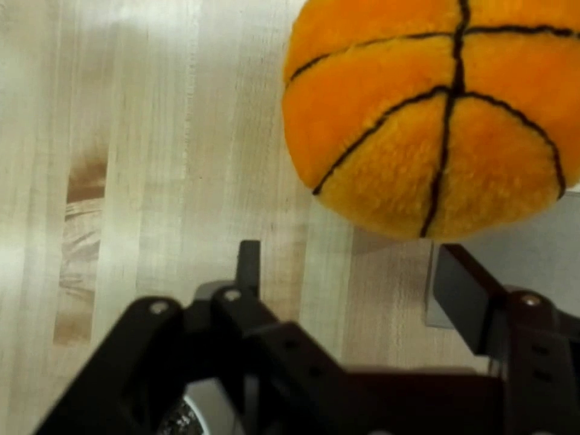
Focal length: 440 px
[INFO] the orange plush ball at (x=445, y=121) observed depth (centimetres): 15.5
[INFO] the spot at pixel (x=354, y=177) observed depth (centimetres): 17.3
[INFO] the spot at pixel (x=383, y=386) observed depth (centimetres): 9.0
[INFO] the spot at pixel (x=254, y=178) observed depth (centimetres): 26.9
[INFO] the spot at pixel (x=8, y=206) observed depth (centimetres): 28.8
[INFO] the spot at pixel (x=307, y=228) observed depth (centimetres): 26.4
